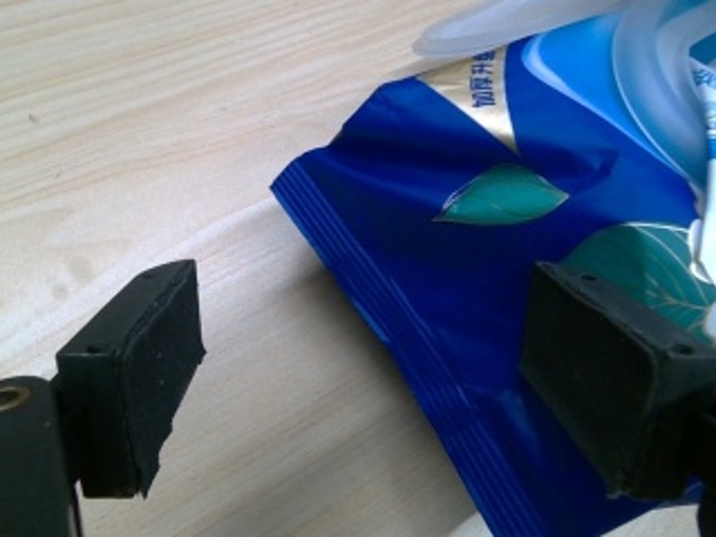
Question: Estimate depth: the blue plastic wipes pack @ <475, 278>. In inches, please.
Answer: 3.8

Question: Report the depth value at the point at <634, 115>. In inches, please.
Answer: 4.0

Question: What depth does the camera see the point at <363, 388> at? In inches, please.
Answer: 5.7

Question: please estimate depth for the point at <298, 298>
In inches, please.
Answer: 6.1

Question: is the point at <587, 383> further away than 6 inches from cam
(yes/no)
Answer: No.

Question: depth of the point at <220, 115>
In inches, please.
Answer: 7.3

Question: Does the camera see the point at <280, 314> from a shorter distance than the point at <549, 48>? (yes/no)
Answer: No.

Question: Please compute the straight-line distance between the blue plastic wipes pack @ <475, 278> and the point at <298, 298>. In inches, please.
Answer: 2.9

